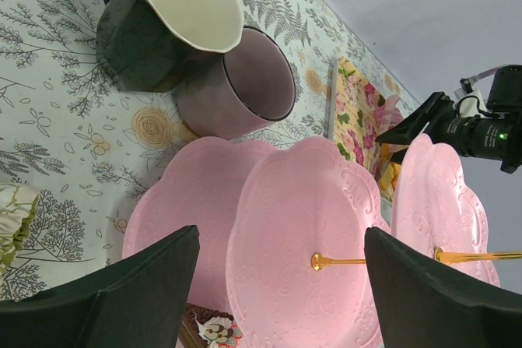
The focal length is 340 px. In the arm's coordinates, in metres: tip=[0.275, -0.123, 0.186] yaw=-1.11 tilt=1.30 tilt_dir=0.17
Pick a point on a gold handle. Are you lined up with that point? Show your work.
Gold handle: pixel (320, 261)
Where the gripper would land if it went straight down: (127, 260)
Error right in the picture: about 0.109 m
Error up in the picture: about -0.001 m
Picture right, in the arm's axes = (cos(yaw), sin(yaw)) = (cos(-1.11), sin(-1.11)) = (0.445, -0.896)
Picture up, in the arm's axes = (-sin(yaw), cos(yaw)) = (0.896, 0.445)
Move = error right * picture right + error up * picture up = 0.109 * (0.445, -0.896) + (-0.001) * (0.896, 0.445) = (0.048, -0.098) m
Target = tip + move = (0.275, -0.123) + (0.048, -0.098) = (0.323, -0.221) m
Length of the move = sqrt(0.048^2 + (-0.098)^2) = 0.109 m
Lined up (within 0.02 m)? 0.109 >= 0.02, so no
